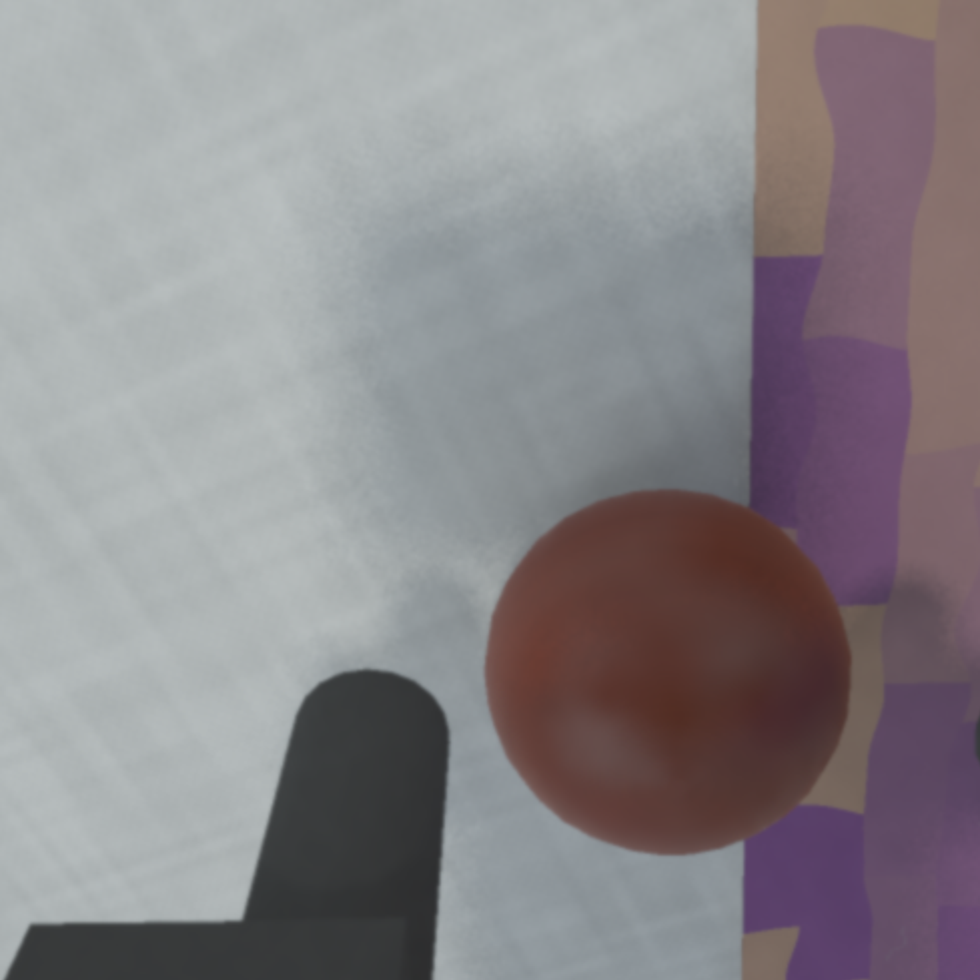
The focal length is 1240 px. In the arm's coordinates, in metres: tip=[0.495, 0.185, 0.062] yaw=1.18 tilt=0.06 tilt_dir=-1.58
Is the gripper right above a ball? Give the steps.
Ball: at (668, 672)
Where the gripper would land: (692, 611)
Gap right in the image ≈ -0.003 m
Gap up in the image ≈ -0.004 m
Image right, in the arm's axes = (cos(yaw), sin(yaw)) = (cos(1.18), sin(1.18)) = (0.381, 0.925)
Image up, in the arm's axes = (-sin(yaw), cos(yaw)) = (-0.925, 0.381)
Move = gap right × image right + gap up × image up = -0.003 × (0.381, 0.925) + (-0.004) × (-0.925, 0.381) = (0.003, -0.004) m
New position = tip + move = (0.495, 0.185) + (0.003, -0.004) = (0.498, 0.181) m
Distance to move = √(0.003² + (-0.004)²) = 0.005 m
Lined up (within 0.02 m)? 0.005 < 0.02, so yes
